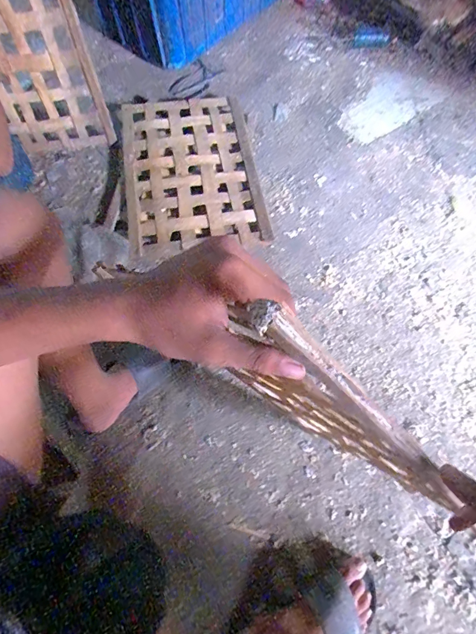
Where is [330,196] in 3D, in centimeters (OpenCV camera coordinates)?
(24.8, -32.3, 101.6)

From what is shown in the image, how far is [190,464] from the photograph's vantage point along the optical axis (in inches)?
28.68

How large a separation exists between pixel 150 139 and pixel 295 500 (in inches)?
37.44

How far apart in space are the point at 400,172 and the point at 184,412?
86.8 centimetres

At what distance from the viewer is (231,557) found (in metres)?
0.660

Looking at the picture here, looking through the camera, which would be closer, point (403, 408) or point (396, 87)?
point (403, 408)

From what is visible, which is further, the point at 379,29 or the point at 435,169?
the point at 379,29

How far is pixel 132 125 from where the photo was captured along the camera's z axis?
1.063 metres

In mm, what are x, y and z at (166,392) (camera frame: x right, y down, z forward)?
(-146, 154, 772)

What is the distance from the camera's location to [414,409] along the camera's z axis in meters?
0.787

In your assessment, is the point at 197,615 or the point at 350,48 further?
the point at 350,48

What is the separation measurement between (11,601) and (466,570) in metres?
0.714

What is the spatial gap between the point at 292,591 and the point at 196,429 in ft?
1.031

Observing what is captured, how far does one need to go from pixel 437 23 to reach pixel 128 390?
4.826 ft

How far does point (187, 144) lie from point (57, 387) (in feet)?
2.412

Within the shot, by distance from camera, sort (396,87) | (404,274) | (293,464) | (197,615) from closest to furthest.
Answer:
1. (197,615)
2. (293,464)
3. (404,274)
4. (396,87)

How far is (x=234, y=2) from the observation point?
127.2 centimetres

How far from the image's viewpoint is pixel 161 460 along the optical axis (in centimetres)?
72.7

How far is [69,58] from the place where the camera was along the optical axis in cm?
92.0

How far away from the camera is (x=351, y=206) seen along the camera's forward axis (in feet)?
3.304

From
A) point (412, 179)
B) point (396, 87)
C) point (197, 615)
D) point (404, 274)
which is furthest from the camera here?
point (396, 87)

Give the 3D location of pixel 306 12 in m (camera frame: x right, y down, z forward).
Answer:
(0.246, -1.093, 1.363)

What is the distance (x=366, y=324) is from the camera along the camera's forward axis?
87.3 centimetres
